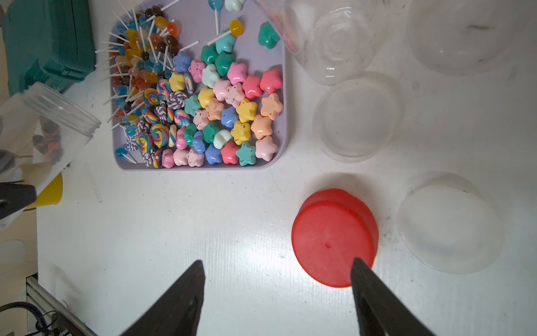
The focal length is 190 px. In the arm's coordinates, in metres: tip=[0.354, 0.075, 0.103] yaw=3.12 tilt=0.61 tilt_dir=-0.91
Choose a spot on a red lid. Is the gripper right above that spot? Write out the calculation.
Red lid: pixel (334, 233)
Where the gripper would land: (306, 230)
Offset right in the image ~ 0.022 m
Offset up in the image ~ 0.001 m
Image right, in the arm's axes = (cos(yaw), sin(yaw)) = (cos(3.12), sin(3.12)) = (-1.000, 0.022)
Image up, in the arm's axes = (-sin(yaw), cos(yaw)) = (-0.022, -1.000)
Move = offset right * image right + offset up * image up = 0.022 * (-1.000, 0.022) + 0.001 * (-0.022, -1.000) = (-0.022, -0.001) m
Goal = tip + move = (0.354, 0.075) + (-0.022, -0.001) = (0.332, 0.074) m
Distance to move = sqrt((-0.022)**2 + (-0.001)**2) = 0.022 m
Lined up (within 0.02 m)? 0.022 >= 0.02, so no
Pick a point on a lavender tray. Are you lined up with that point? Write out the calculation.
Lavender tray: pixel (193, 14)
Where the gripper would land: (306, 230)
Offset right in the image ~ -0.154 m
Offset up in the image ~ 0.228 m
Image right, in the arm's axes = (cos(yaw), sin(yaw)) = (cos(3.12), sin(3.12)) = (-1.000, 0.022)
Image up, in the arm's axes = (-sin(yaw), cos(yaw)) = (-0.022, -1.000)
Move = offset right * image right + offset up * image up = -0.154 * (-1.000, 0.022) + 0.228 * (-0.022, -1.000) = (0.149, -0.231) m
Goal = tip + move = (0.354, 0.075) + (0.149, -0.231) = (0.503, -0.156) m
Distance to move = sqrt(0.149**2 + (-0.231)**2) = 0.275 m
Lined up (within 0.02 m)? 0.275 >= 0.02, so no
